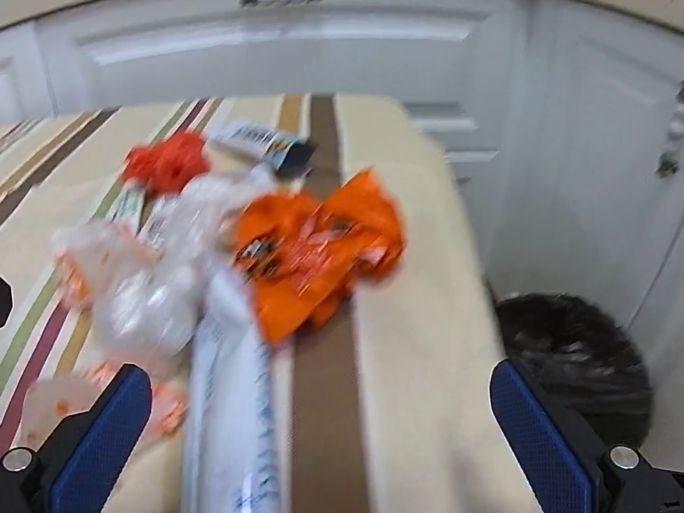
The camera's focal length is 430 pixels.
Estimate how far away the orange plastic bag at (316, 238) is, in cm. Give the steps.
Physical size ≈ 5.9 cm
Endpoints: (300, 193), (339, 304)
Size in the image = sqrt((339 - 300)^2 + (304 - 193)^2) = 118 px
Distance = focal length * physical size / size in the image = 430 * 5.9 / 118 = 21.5 cm
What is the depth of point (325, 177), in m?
0.32
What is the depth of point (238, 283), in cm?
18.5
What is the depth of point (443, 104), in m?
0.68
